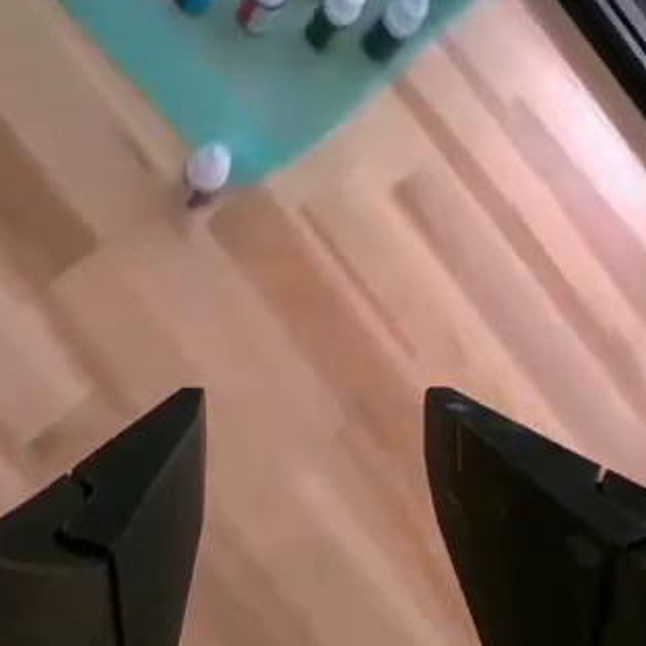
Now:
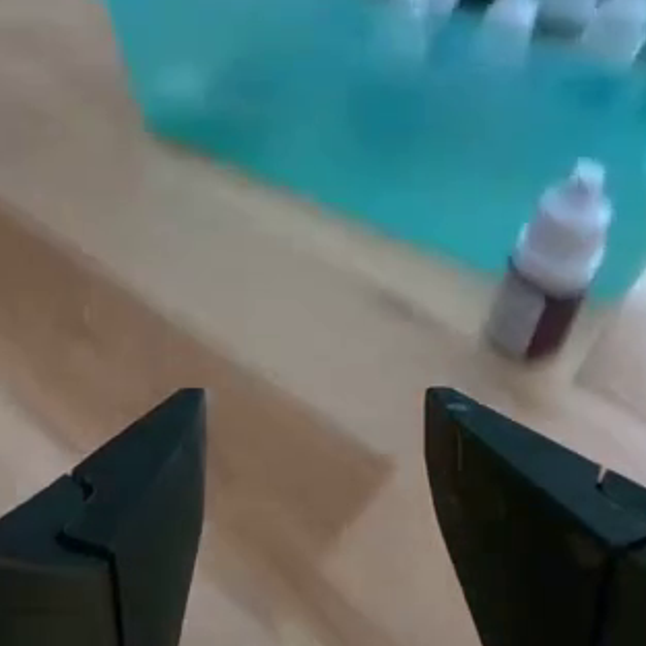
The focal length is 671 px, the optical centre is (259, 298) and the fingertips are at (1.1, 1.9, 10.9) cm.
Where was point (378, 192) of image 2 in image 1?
[149, 68]
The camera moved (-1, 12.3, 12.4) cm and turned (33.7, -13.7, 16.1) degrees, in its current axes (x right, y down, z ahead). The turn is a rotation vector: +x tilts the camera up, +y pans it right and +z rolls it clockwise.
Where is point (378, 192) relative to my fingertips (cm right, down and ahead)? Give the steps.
Same point in image 1: (149, 68)
Lens distortion: small
With the camera's turn undone = (149, 68) rotated by (-33.7, 13.7, -16.1) degrees = (312, 488)
Shift in y = 488 − 192 = 296 px
Pixels from centre = 488 − 298 = 190 px
Depth = (focal length × move down − pixels from centre × move ahead) / shift = (671 × 12.3 − 190 × 12.4) / 296 = (8253.3 − 2356) / 296 = 5897.3 / 296 = 19.9 cm
Right of the camera = (x − centre x) × depth / focal length = (378 − 259) × 19.9 / 671 = 3.5 cm
Down from the camera = (y − centre y) × depth / focal length = (192 − 298) × 19.9 / 671 = -3.1 cm
From the fingertips = (right, down, depth) − fingertips = (3.5, -3.1, 19.9) − (1.1, 1.9, 10.9) = (2.4, -5.0, 9.0) cm
Would closing now pinch that exact spot? no
